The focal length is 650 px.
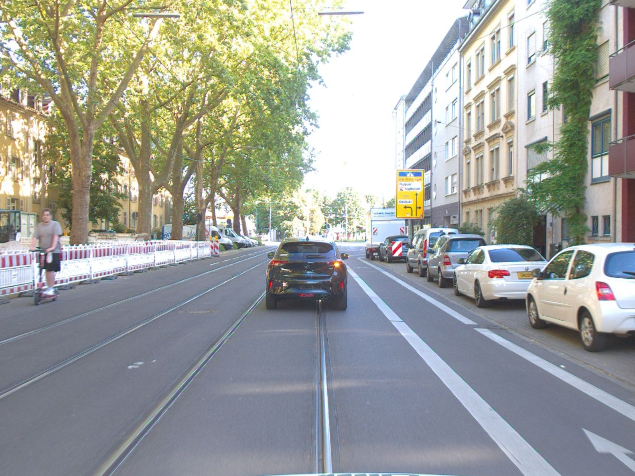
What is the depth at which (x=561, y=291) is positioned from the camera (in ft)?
33.7

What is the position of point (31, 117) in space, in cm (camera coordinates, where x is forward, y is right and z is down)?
(5056, -2211, -890)

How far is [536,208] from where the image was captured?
1083 inches

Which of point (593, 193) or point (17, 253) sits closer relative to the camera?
point (17, 253)

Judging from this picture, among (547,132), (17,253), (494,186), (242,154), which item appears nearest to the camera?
(17,253)

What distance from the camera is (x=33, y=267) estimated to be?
16936mm

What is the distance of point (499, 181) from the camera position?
37.6m

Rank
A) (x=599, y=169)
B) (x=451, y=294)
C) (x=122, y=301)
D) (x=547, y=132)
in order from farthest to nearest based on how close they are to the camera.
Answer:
(x=547, y=132)
(x=599, y=169)
(x=451, y=294)
(x=122, y=301)

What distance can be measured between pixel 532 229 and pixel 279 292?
909 inches

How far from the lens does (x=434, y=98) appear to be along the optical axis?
5879 cm

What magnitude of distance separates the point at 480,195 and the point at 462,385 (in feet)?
122

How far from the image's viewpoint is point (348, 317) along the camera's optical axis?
39.5ft

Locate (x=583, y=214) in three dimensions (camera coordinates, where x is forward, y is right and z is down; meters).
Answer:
(25.29, 10.52, -0.87)

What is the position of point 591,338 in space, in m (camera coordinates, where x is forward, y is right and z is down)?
(9.34, 3.99, 1.39)

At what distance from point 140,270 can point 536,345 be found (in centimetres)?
2008

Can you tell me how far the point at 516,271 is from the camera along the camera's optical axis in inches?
555

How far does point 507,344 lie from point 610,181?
16.1 metres

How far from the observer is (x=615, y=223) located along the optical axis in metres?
22.7

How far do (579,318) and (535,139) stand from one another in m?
23.5

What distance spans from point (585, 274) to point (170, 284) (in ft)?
42.8

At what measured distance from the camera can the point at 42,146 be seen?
5237cm

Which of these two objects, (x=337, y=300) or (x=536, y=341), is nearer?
(x=536, y=341)

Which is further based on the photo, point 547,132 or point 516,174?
point 516,174
